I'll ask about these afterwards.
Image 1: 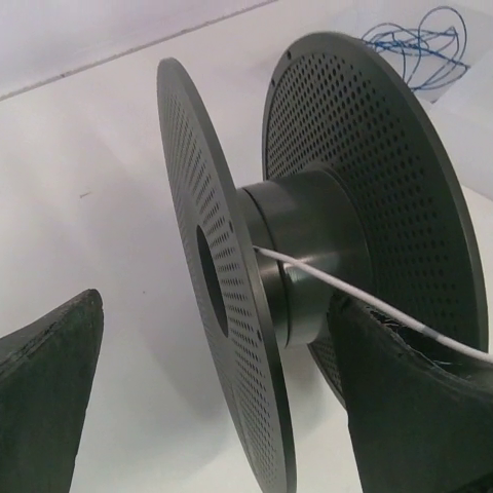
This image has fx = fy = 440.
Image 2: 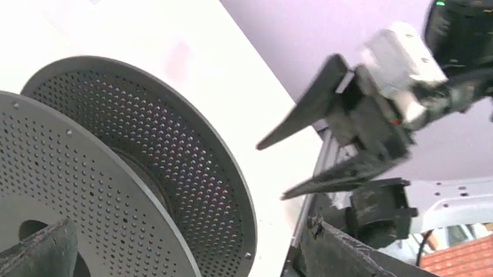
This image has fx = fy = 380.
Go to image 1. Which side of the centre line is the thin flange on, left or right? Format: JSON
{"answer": "right"}
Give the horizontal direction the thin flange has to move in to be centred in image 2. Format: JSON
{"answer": "right"}
